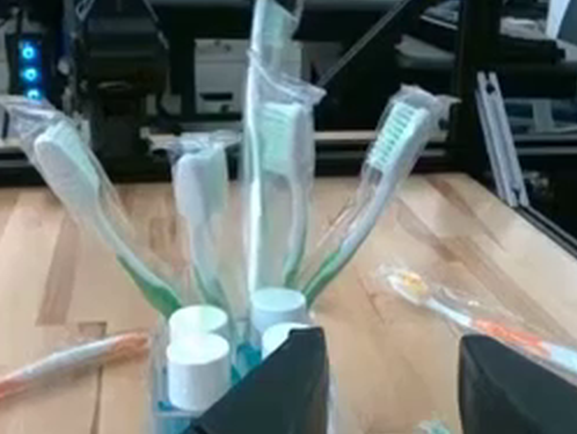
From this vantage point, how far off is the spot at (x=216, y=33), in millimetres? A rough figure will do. 1083
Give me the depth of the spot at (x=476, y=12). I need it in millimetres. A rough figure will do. 757
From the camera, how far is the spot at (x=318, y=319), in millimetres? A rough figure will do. 504
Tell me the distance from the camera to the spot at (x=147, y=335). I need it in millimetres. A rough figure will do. 470
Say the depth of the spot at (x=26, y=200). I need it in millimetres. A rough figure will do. 690
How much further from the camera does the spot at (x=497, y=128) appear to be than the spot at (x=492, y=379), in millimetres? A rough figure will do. 669
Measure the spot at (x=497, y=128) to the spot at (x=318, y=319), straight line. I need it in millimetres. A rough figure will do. 354
